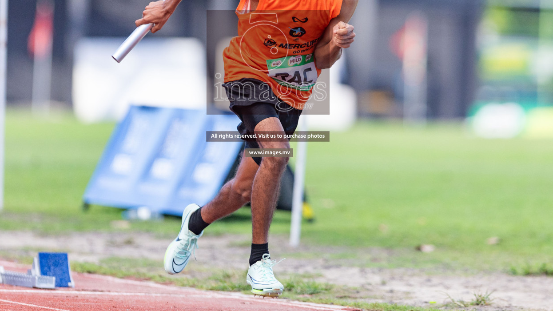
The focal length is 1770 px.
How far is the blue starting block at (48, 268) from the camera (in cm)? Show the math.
Edge pixels: (28, 272), (70, 272)
Actual span ≈ 28.5 cm
Span in the image = 70 − 28 = 42 px
Depth = focal length × actual span / span in the image = 1770 × 28.5 / 42 = 1201.1 cm
